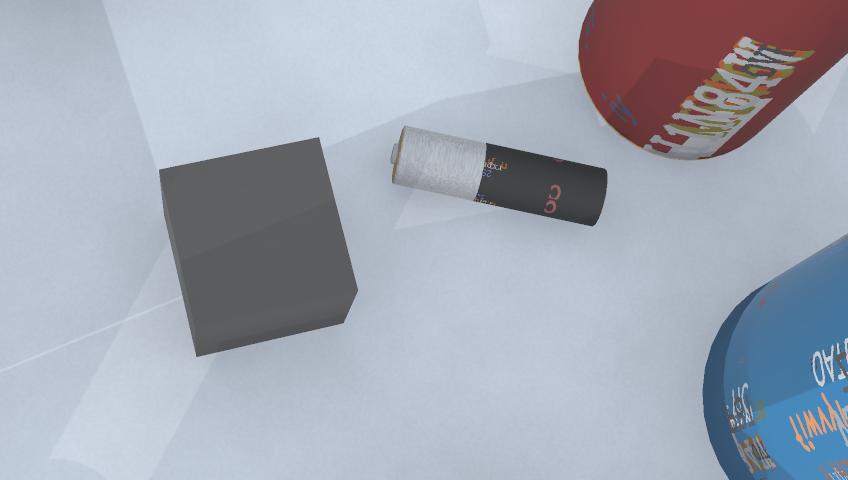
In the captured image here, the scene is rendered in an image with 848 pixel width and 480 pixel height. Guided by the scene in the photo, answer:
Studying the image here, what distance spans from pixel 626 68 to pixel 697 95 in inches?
0.78

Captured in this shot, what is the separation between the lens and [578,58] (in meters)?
0.36

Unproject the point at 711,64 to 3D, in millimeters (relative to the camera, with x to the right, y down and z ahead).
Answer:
(60, -37, 301)

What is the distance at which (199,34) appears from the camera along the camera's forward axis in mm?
350

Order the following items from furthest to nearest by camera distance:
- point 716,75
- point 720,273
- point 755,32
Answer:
point 720,273
point 716,75
point 755,32

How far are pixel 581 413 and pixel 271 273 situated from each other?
86 millimetres

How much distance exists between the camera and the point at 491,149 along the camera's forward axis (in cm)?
33.9

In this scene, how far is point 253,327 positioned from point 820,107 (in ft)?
0.52

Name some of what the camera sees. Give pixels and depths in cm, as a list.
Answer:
- battery (499,176): 33.6 cm

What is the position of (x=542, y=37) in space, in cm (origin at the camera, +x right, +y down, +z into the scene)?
(3.0, -5.1, 36.2)

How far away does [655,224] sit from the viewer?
354 mm

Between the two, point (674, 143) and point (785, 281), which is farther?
point (674, 143)

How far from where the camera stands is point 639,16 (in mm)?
311

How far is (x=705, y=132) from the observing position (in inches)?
13.18

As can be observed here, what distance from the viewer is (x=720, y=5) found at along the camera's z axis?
0.923ft

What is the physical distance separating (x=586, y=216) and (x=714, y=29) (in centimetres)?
6.6

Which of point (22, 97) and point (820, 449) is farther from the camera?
point (22, 97)

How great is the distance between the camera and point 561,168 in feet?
1.11
